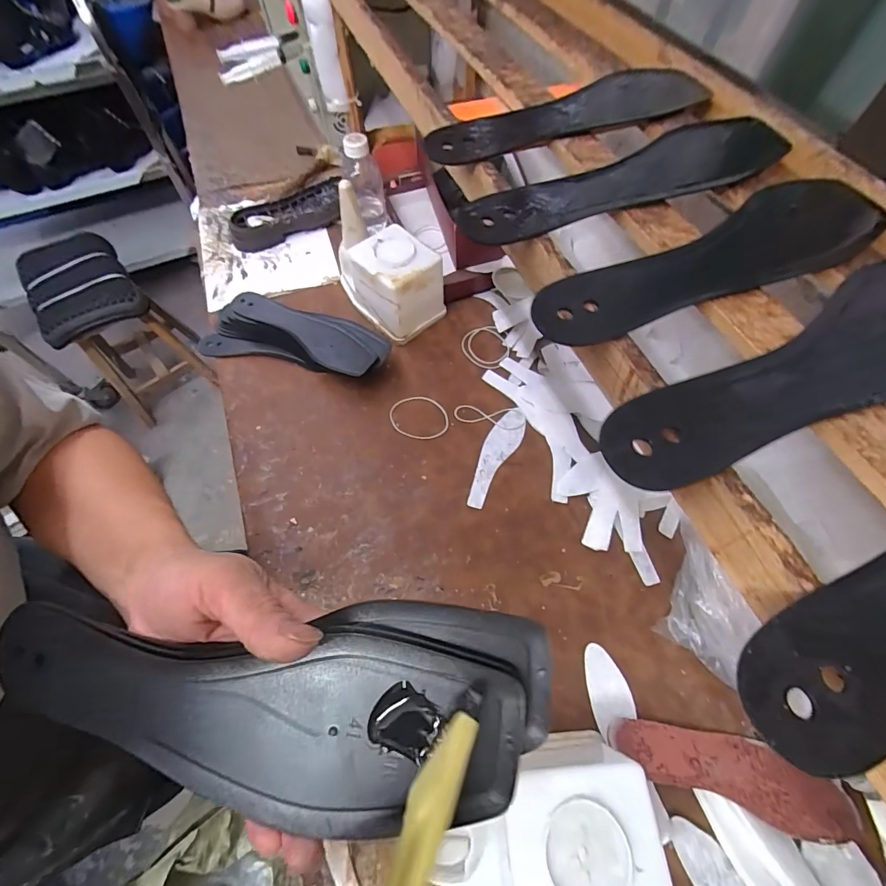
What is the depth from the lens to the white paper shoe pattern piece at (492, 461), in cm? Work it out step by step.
Edges: (521, 413), (466, 503)
Real span parallel to the image plane ≈ 14.9 cm
Span in the image = √((521 - 466)² + (503 - 413)²) = 105 px
Focal length ≈ 410 px
Depth = focal length · real span / span in the image = 410 · 14.9 / 105 = 58.2 cm
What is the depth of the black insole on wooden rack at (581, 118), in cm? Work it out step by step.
Edges: (423, 147), (698, 82)
Real span parallel to the image plane ≈ 23.9 cm
Span in the image = √((698 - 423)² + (147 - 82)²) = 283 px
Depth = focal length · real span / span in the image = 410 · 23.9 / 283 = 34.6 cm
